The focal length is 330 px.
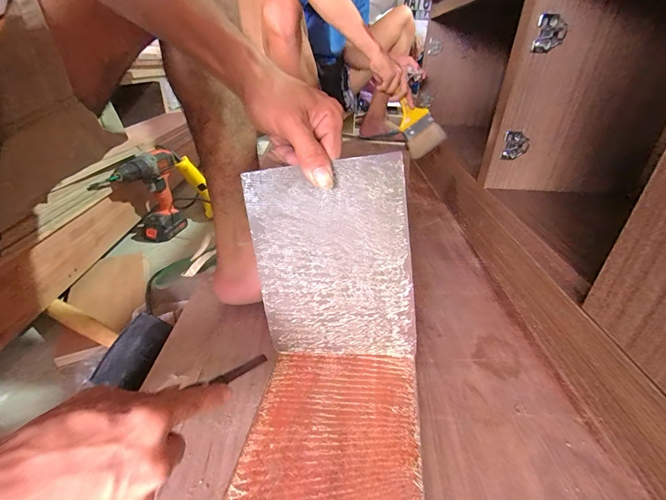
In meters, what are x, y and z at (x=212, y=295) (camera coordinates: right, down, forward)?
(-0.206, 0.078, 0.565)

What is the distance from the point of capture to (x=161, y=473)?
200 mm

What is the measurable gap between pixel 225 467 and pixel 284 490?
0.064 metres

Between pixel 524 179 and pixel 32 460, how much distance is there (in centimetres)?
76.8

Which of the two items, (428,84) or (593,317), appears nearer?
(593,317)

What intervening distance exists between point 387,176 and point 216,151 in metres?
0.228

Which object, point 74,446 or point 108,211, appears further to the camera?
point 108,211

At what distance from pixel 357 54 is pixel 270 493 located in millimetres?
1320

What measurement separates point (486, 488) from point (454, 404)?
0.265 ft

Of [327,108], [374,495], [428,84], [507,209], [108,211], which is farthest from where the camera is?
[428,84]

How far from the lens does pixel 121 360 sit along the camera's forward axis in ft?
1.501

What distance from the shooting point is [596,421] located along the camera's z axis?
34.4 cm

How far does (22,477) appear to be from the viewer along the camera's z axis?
0.168m

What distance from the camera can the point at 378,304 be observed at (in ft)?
1.129

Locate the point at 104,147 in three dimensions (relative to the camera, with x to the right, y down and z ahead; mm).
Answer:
(-297, -133, 430)

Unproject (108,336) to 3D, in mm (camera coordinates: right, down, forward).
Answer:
(-360, 138, 530)

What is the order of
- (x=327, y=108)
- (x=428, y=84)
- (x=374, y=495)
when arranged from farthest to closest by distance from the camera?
(x=428, y=84) → (x=327, y=108) → (x=374, y=495)

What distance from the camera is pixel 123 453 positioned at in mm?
191

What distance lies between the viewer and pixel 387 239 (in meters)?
0.329

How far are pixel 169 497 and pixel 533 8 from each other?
792mm

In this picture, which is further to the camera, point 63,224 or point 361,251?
point 63,224

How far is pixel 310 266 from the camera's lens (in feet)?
1.097

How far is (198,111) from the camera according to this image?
15.98 inches
